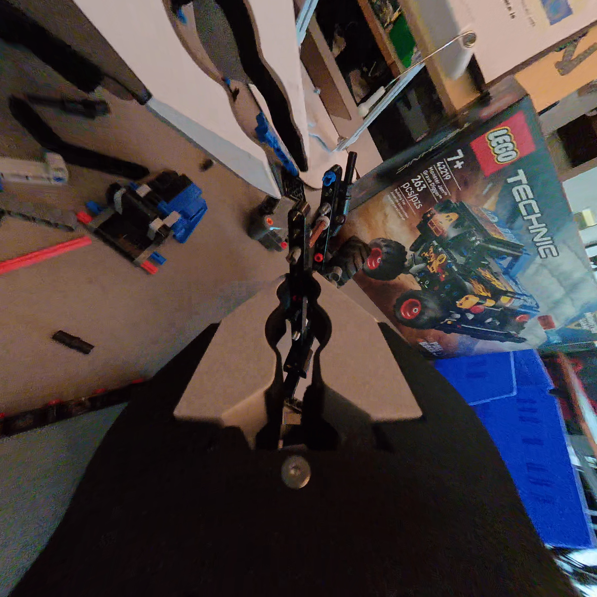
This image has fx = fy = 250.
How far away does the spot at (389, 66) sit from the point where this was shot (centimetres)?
I'd estimate 131.7 cm.
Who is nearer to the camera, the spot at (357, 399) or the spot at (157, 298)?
It looks like the spot at (357, 399) is nearer.
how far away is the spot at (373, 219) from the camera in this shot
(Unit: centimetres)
Close to 24.9 cm.
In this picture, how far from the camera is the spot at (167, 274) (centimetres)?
Depth: 16.5 cm.
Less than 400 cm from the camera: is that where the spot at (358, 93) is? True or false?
True
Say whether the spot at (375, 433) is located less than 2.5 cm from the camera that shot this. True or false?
False
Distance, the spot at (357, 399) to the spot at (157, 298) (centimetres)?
It comes to 14.0 cm.
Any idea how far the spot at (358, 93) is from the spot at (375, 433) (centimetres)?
Roughly 290.0 cm.
